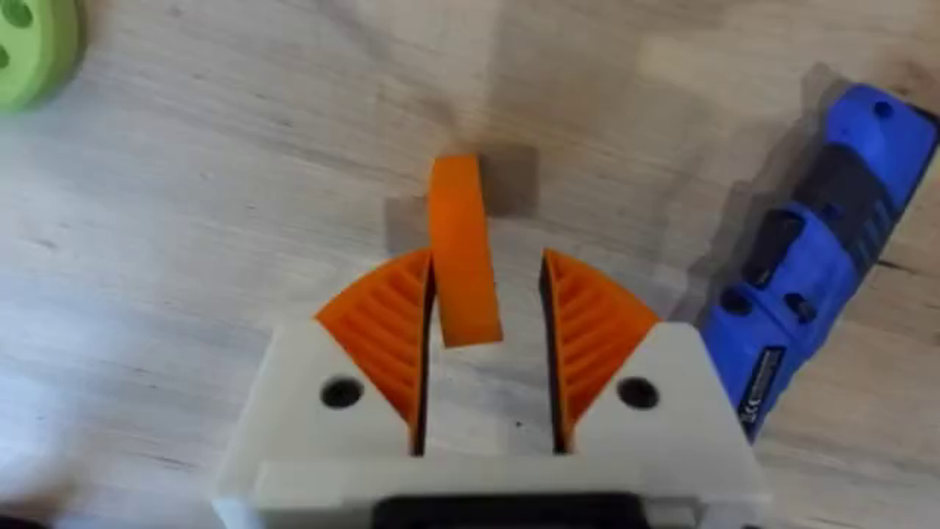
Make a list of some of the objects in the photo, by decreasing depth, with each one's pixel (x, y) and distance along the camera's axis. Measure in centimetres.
green plastic object: [38, 38]; 19.8 cm
orange rectangular block: [464, 279]; 17.9 cm

